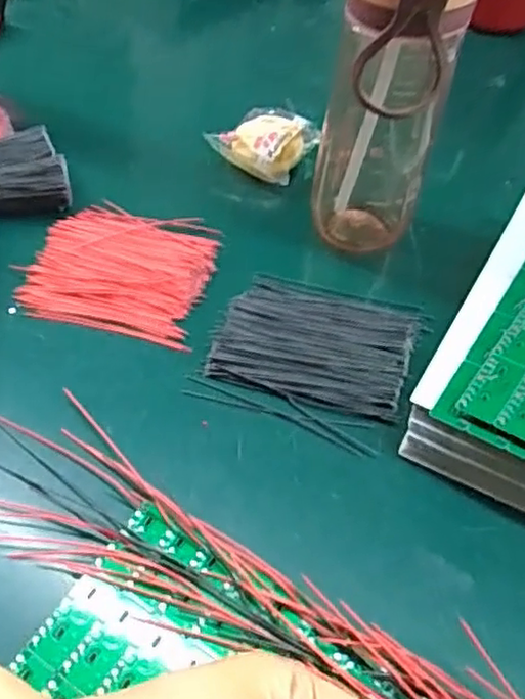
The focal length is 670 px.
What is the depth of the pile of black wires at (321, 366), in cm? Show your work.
Opposite edges: (218, 324), (405, 391)
Real size: about 12.9 cm
Apparent size = sqrt((405 - 218)^2 + (391 - 324)^2) = 199 px
Depth = focal length * real size / apparent size = 670 * 12.9 / 199 = 43.4 cm
